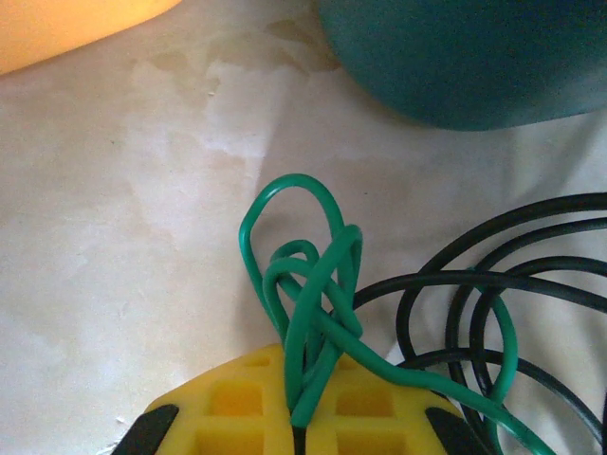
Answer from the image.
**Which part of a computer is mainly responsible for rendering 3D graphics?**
The graphics processor (GPU)

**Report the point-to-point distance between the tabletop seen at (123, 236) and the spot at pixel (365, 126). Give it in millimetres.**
75 mm

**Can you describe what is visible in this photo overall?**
A yellow gripper at the bottom edge is by a looped green cable, above a pale, mottled surface. Several loops of black cable lie on the right. Parts of a dark teal object and a yellow-orange object show along the top edge.

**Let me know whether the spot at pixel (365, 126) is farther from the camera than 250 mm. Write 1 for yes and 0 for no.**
0

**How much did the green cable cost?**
The photo doesn't show what the green cable cost, so I can't tell.

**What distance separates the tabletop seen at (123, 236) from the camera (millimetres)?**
98 mm

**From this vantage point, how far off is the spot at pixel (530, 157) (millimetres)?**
113 mm

